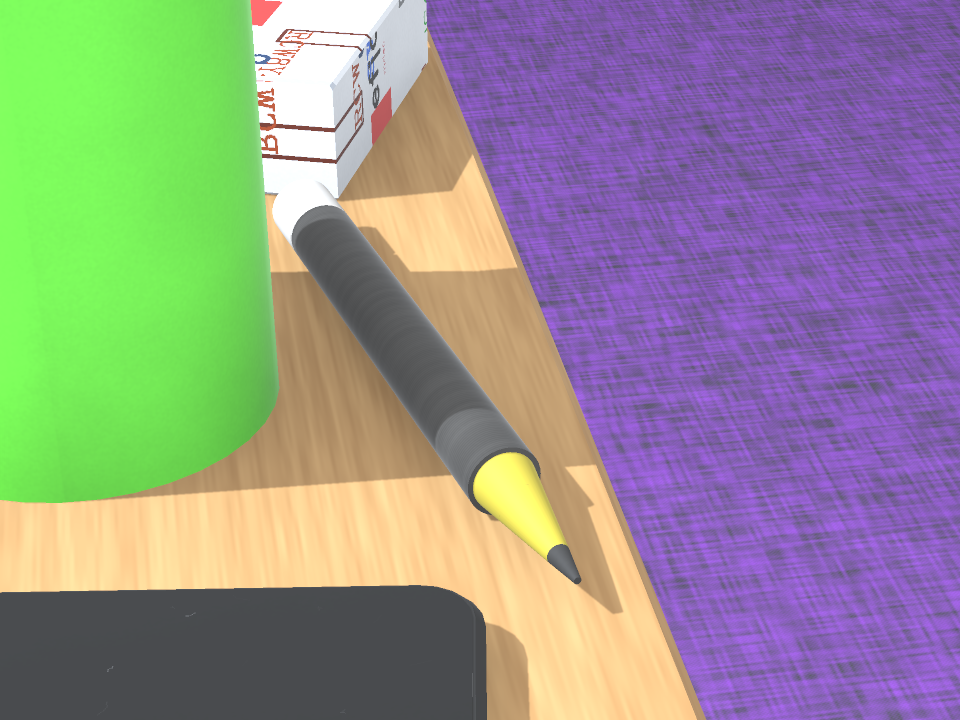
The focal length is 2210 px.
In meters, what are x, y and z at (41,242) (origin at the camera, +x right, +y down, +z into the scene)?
(-0.070, -0.019, 0.352)

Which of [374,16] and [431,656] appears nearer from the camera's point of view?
[431,656]

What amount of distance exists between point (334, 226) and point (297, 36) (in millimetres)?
70

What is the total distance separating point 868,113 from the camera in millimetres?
2417

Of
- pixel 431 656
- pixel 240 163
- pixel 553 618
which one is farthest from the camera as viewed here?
pixel 240 163

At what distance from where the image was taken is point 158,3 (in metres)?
0.343

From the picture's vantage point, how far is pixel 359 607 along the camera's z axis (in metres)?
0.335

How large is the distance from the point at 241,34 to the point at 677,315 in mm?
1676

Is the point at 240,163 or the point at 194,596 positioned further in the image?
the point at 240,163

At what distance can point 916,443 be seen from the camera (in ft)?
5.994

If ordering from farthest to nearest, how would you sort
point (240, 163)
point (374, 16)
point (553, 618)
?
point (374, 16) → point (240, 163) → point (553, 618)

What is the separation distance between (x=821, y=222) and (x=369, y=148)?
1.729 m

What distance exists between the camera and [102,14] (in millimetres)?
338

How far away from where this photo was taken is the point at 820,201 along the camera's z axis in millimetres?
2228

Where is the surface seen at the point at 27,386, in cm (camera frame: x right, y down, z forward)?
(-7.5, 0.4, 36.5)

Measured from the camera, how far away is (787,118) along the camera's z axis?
7.905 ft

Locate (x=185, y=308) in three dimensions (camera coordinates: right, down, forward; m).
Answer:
(-0.049, -0.009, 0.369)

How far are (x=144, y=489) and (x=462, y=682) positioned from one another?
0.086 meters

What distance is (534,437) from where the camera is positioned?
0.392 m

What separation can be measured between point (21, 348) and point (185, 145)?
43 mm

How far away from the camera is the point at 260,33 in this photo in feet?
1.614

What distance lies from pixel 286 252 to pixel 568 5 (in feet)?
7.569

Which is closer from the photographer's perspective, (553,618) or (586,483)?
(553,618)
